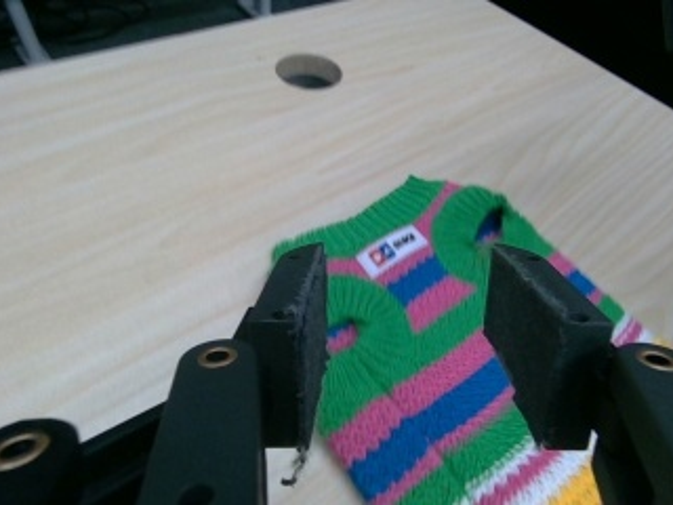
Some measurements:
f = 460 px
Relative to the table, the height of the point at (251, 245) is 0.0 cm.
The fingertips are 10.0 cm off the table.
